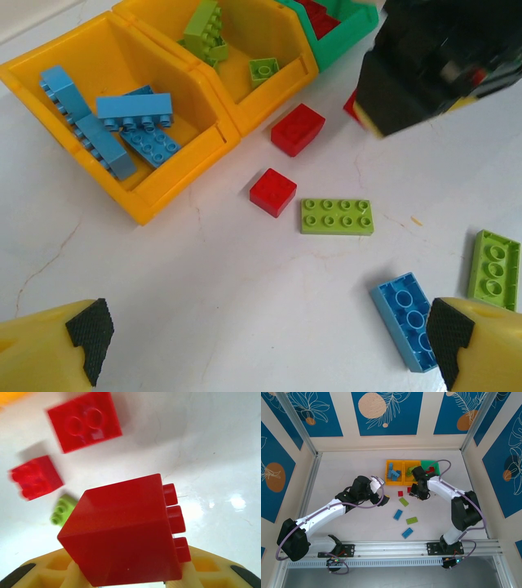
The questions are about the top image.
Prompt: How far is the green bin seen at <336, 47> from the fingertips, broken down into sideways, up-down and forward-back?
Response: right 0.080 metres, up 0.066 metres, forward 0.323 metres

Prompt: Is the containers seen at <179, 175> leftward or rightward of the gripper?
Response: left

Prompt: Tell me the along-axis distance from the gripper's tips to the containers seen at <179, 175>.
Response: approximately 0.186 metres

